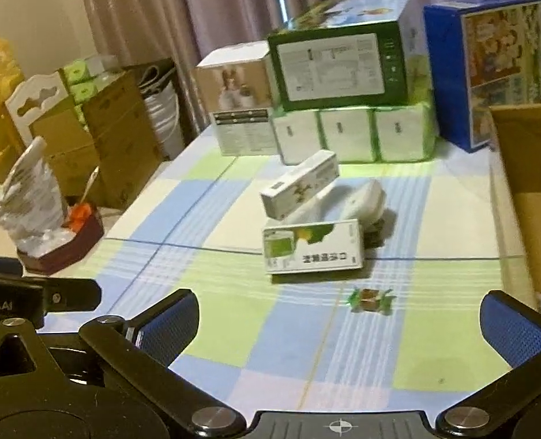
From this vantage point, how far off is the spot at column 429, row 103 (cm)? Return JSON. -> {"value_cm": 60.6}
Estimate how far from the lens the spot at column 467, row 377 is. (in cm) Return JSON. -> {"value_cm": 33.5}
So how far away from us is the spot at column 83, row 188 in this picture (cm)? Return JSON. -> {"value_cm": 137.5}
What is the direct line distance between the spot at column 83, row 188 and the spot at column 203, row 64 (cm)? Return JSON. -> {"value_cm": 85.3}
From where this photo was taken, how far away is the spot at column 511, row 140 (cm)? Return JSON. -> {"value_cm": 46.5}
Report the depth value at the spot at column 203, row 64. (in cm) Return JSON. -> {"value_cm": 71.9}
The spot at column 273, row 405 — depth (cm)? Return JSON. -> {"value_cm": 37.0}
